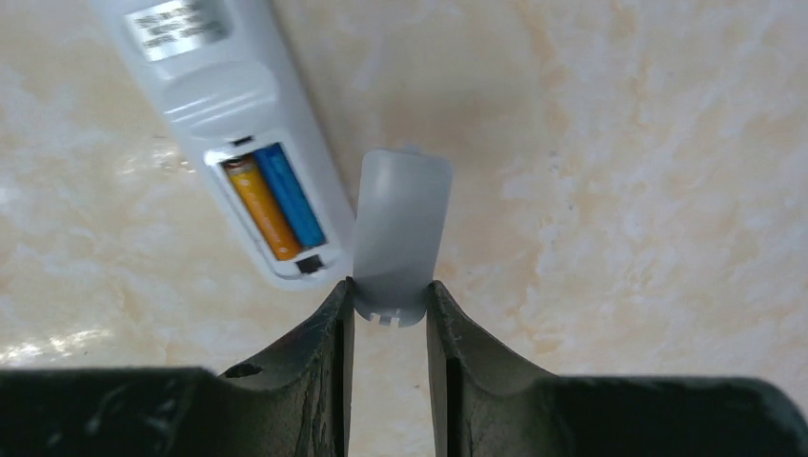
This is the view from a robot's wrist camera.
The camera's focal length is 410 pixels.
do the fingertips undershoot the orange battery at column 242, row 170 when the gripper goes 3.9 centimeters forward? Reply YES or NO. NO
If the robot's other arm moved the blue battery at column 271, row 157 into line with this gripper, toward which side of the image would it move it? right
For avoiding the orange battery at column 242, row 170, which lateral direction is correct for the gripper? right
